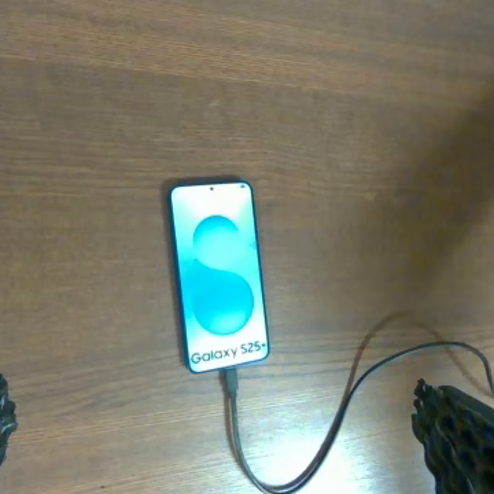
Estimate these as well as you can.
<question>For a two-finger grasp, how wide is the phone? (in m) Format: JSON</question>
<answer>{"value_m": 0.072}</answer>
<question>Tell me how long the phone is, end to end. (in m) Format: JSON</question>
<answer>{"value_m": 0.157}</answer>
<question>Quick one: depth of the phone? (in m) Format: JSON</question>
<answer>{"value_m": 0.381}</answer>
